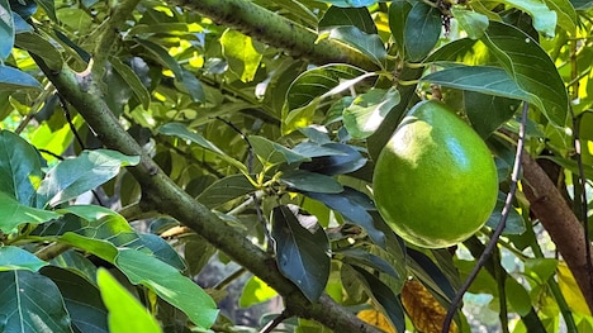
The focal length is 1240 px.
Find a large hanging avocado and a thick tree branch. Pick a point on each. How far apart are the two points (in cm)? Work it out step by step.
Large hanging avocado: pixel (435, 179), depth ≈ 99.2 cm
Thick tree branch: pixel (224, 8), depth ≈ 119.7 cm
Offset in the image plane ≈ 24.9 cm
Depth offset = 119.7 − 99.2 = 20.5 cm
Distance = √(offset in the image plane² + depth offset²) = √(24.9² + 20.5²) = 32.3 cm
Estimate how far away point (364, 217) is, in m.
1.119
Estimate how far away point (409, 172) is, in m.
1.000
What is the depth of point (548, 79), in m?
0.974
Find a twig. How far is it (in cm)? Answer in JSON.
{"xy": [490, 239], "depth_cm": 111.6}
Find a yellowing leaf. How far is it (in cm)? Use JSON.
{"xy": [432, 319], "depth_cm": 144.4}
